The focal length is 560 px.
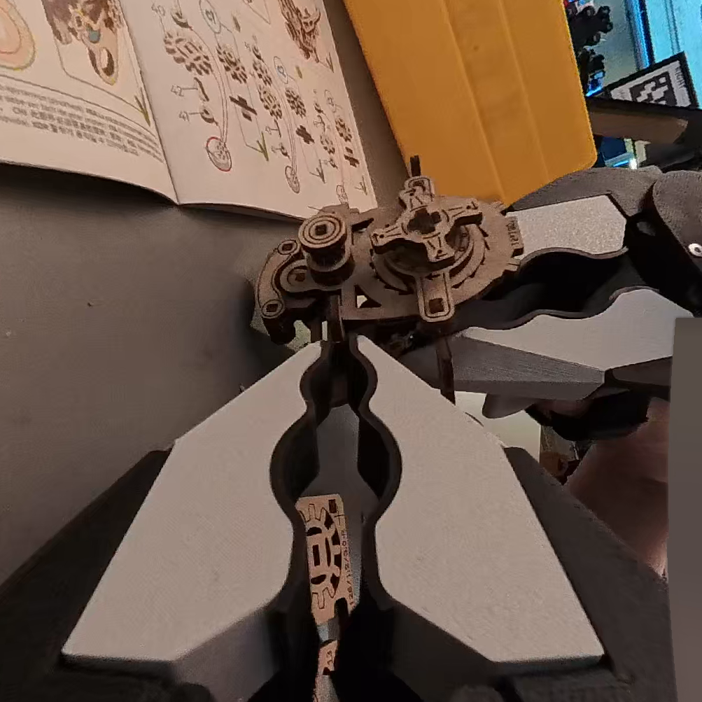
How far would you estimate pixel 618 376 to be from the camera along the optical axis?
0.539 ft

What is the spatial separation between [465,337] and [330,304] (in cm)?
4.0

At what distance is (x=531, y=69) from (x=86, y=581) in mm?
315

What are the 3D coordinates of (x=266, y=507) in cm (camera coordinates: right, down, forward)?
(-1.3, 2.4, 8.2)

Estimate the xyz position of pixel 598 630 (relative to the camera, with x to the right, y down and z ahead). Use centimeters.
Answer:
(2.9, 3.3, 6.5)

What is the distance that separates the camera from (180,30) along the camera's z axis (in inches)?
6.65

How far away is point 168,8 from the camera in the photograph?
0.167 meters

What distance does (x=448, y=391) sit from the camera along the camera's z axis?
0.151 m

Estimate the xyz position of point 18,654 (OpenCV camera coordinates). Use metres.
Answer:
(-0.038, 0.035, 0.062)

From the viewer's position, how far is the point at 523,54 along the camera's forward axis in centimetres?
30.1

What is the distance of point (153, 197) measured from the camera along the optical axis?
0.147m

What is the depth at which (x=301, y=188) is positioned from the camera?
217mm

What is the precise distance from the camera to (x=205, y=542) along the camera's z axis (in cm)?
7.7

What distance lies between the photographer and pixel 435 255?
0.148 m
